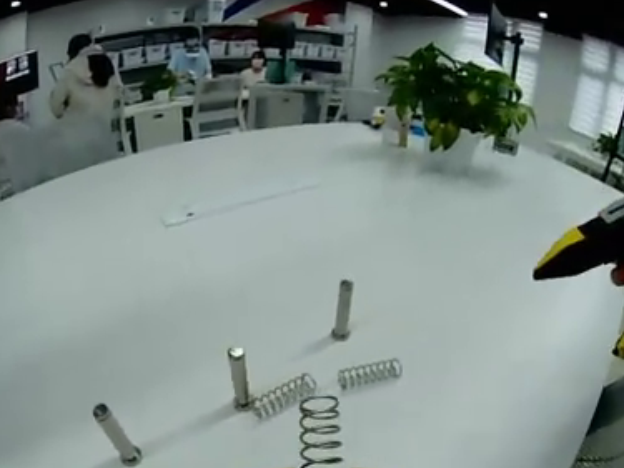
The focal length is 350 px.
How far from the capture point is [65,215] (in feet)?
1.914

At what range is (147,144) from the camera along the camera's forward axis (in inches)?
105.95

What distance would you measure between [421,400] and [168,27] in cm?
606.4

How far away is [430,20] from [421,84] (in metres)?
6.655

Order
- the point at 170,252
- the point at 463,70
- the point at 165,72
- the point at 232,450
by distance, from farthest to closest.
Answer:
the point at 165,72 > the point at 463,70 > the point at 170,252 > the point at 232,450

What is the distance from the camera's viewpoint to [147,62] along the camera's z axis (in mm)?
4624

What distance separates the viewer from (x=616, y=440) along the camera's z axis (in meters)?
0.190

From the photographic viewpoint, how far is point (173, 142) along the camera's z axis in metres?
2.799

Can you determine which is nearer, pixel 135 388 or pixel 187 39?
pixel 135 388

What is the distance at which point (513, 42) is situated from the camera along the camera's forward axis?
1767mm

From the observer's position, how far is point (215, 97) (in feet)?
9.490

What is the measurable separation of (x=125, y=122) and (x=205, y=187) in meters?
2.463

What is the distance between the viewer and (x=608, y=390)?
0.245 m

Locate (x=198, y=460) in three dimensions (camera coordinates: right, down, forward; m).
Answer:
(-0.081, 0.149, 0.194)

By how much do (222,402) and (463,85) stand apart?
81.4 centimetres

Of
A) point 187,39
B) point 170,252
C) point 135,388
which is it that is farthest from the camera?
point 187,39

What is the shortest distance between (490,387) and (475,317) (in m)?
0.100

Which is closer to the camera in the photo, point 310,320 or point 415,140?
point 310,320

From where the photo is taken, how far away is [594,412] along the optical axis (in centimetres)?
23.9

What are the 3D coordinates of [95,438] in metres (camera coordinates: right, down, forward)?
(-0.170, 0.143, 0.197)

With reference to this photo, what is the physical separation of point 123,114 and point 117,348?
9.098 ft

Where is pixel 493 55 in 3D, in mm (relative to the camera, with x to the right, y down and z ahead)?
(1102, -1207, 1835)

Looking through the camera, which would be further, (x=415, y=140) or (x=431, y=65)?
(x=415, y=140)
